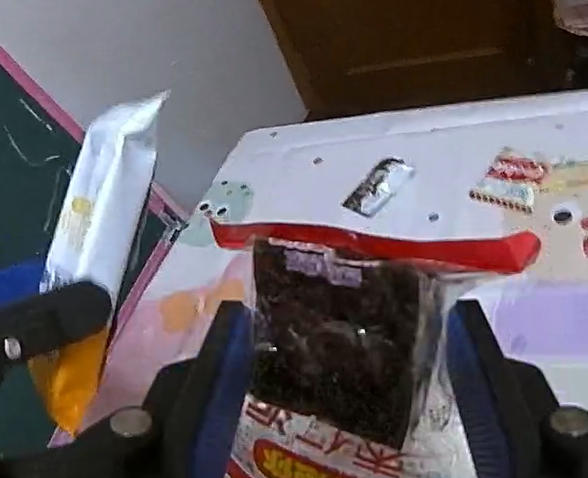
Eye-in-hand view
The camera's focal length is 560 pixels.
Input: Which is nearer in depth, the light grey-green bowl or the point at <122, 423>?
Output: I can't spot any light grey-green bowl.
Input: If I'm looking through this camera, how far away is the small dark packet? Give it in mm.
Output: 599 mm
